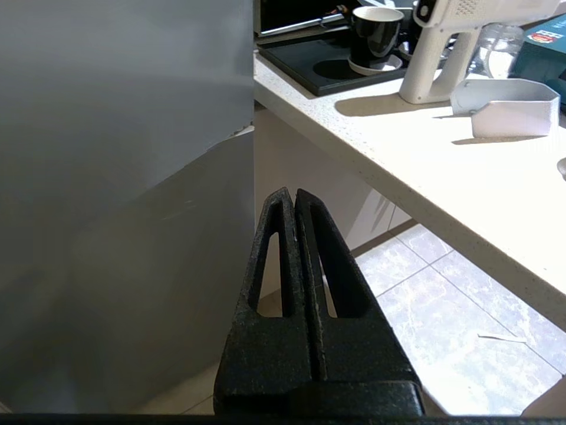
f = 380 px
Which one's further back, the spot at x=508, y=52 or the spot at x=75, y=337? Reply in plain English.
That would be the spot at x=75, y=337.
Which object lies further away from the lens, the spot at x=130, y=282 or the teal box @ x=548, y=54? Reply in plain English.
The spot at x=130, y=282 is farther.
Estimate the distance between the camera and the spot at x=190, y=353. Reply in plain English.
Around 105.6 cm.
I want to know how far the teal box @ x=548, y=54 is from the spot at x=563, y=358. Reply in plain English.
Just about 111.2 cm.
Determine whether the spot at x=563, y=358 is located at a distance greater than 210 cm from the camera. (yes/no)
No.
